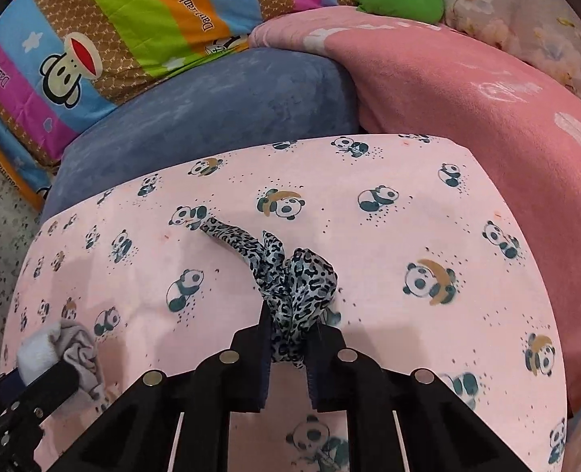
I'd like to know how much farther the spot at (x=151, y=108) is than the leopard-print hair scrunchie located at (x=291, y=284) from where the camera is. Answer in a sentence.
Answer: Along the optical axis, the spot at (x=151, y=108) lies beyond the leopard-print hair scrunchie located at (x=291, y=284) by 31.9 cm.
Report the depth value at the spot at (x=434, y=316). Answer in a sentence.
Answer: The camera depth at the spot at (x=434, y=316) is 11.8 cm.
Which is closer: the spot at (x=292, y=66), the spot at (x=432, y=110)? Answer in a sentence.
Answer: Weighing the spot at (x=292, y=66) against the spot at (x=432, y=110) for camera distance, the nearer is the spot at (x=432, y=110).
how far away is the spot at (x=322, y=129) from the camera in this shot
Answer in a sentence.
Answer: The spot at (x=322, y=129) is at a depth of 47.8 cm.
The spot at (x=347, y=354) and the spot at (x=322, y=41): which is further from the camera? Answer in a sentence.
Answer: From the camera's viewpoint, the farther of the spot at (x=347, y=354) and the spot at (x=322, y=41) is the spot at (x=322, y=41).
